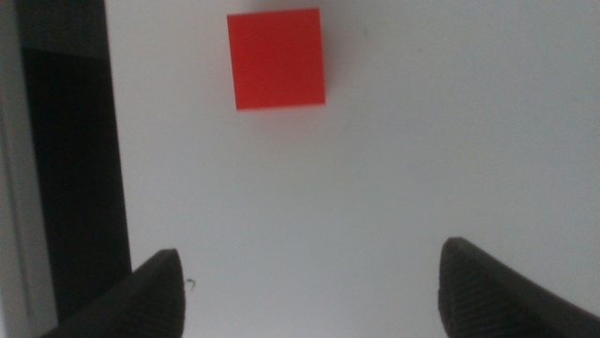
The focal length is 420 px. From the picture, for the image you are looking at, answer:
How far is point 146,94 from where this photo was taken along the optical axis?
10.88 inches

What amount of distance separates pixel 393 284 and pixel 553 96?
158 millimetres

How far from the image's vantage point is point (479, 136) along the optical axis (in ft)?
0.90

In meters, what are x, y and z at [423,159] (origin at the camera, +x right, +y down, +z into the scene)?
(0.077, -0.008, 0.276)

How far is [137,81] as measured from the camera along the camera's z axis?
10.84 inches

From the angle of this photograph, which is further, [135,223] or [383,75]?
[135,223]

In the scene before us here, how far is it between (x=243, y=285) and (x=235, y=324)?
0.03 meters

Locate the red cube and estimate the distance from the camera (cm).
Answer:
(278, 58), 22.1 cm

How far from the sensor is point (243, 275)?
29.2 cm

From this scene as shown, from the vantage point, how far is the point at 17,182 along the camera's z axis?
0.31 metres

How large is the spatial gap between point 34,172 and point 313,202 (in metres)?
0.21

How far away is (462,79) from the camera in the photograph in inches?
10.55

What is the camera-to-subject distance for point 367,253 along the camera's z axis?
286mm

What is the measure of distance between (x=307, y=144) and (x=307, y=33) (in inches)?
3.11

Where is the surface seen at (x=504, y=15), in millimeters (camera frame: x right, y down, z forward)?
(123, -95, 262)

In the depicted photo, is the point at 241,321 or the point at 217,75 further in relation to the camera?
the point at 241,321

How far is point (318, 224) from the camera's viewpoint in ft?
0.94
